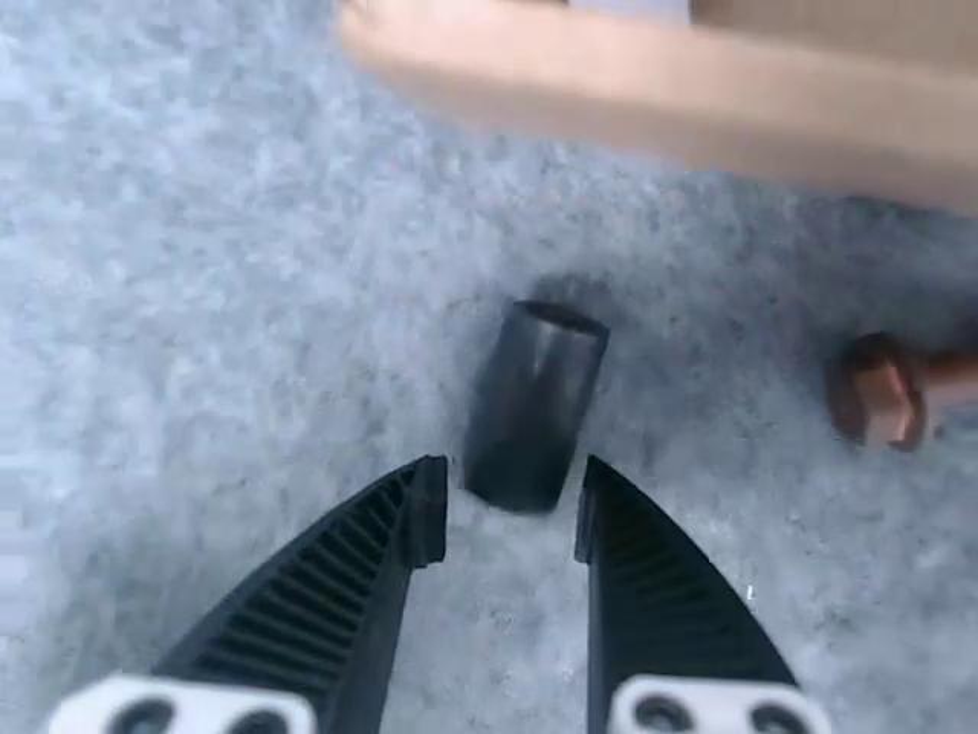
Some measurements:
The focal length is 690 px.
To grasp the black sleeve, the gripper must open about 2.1 cm.
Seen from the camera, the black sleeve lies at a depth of 11.5 cm.
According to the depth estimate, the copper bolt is 10.8 cm from the camera.
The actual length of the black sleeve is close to 3.7 cm.
